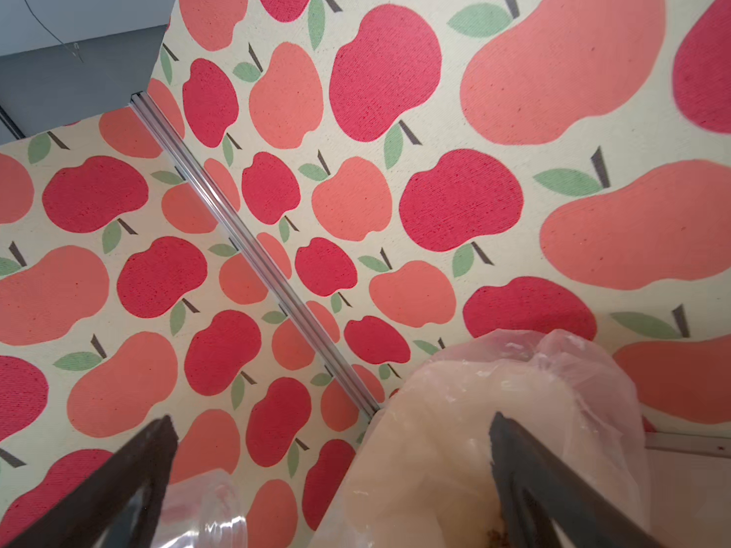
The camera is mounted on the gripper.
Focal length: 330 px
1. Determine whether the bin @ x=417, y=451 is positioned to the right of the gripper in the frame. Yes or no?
Yes
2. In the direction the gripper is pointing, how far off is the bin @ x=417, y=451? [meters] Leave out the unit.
0.200
